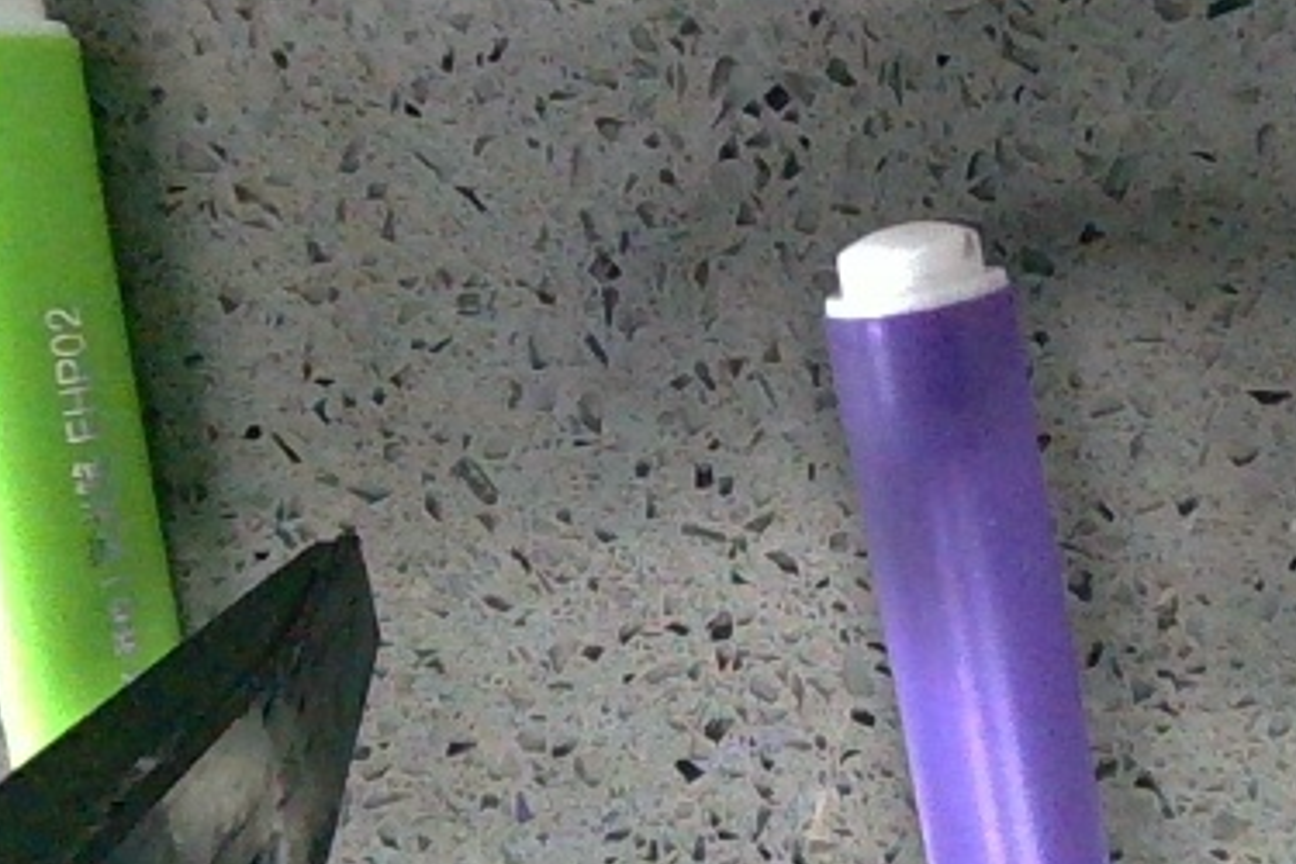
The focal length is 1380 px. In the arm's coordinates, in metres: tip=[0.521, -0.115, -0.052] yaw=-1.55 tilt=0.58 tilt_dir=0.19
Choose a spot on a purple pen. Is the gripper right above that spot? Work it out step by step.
Purple pen: pixel (976, 637)
Where the gripper would land: (906, 576)
Gap right in the picture ≈ 0.006 m
Gap up in the picture ≈ -0.005 m
Picture right, in the arm's axes = (cos(yaw), sin(yaw)) = (cos(-1.55), sin(-1.55)) = (0.021, -1.000)
Picture up, in the arm's axes = (-sin(yaw), cos(yaw)) = (1.000, 0.021)
Move = gap right × picture right + gap up × picture up = 0.006 × (0.021, -1.000) + (-0.005) × (1.000, 0.021) = (-0.005, -0.006) m
New position = tip + move = (0.521, -0.115) + (-0.005, -0.006) = (0.516, -0.121) m
Length of the move = √((-0.005)² + (-0.006)²) = 0.008 m
Lined up (within 0.02 m)? 0.008 < 0.02, so yes
